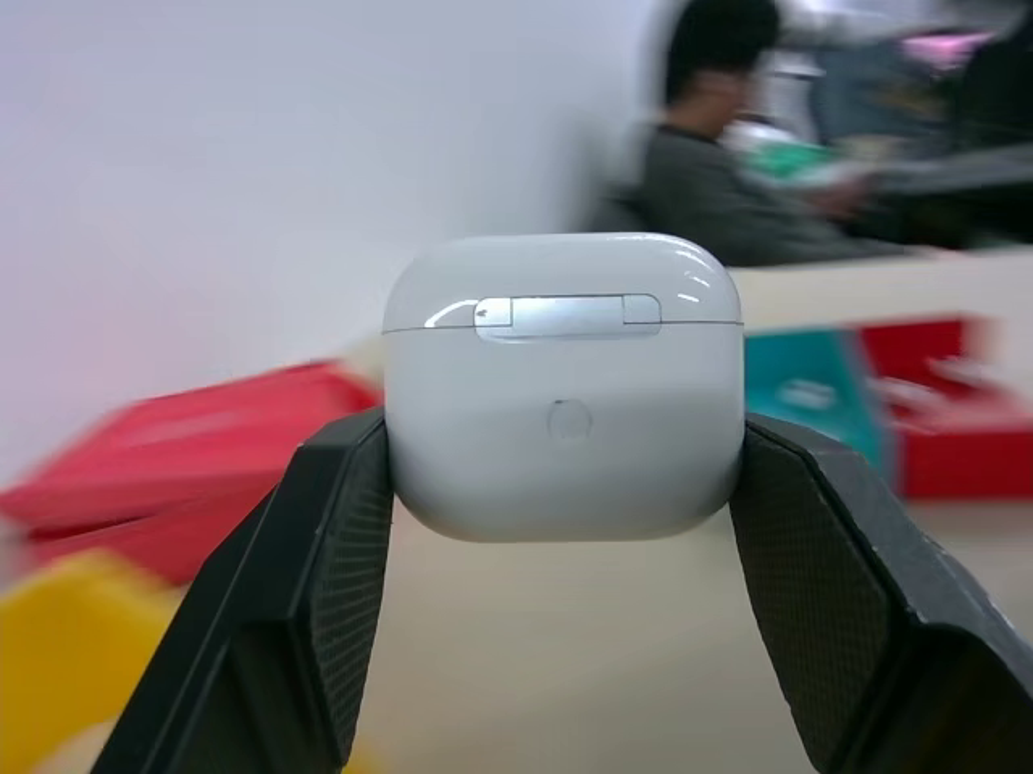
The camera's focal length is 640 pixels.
**What's the actual width across the white case? No need to be exact.**
Something like 5 centimetres.

**What's the depth to the white case? No need to be exact.**
The camera is 9 centimetres from the white case.

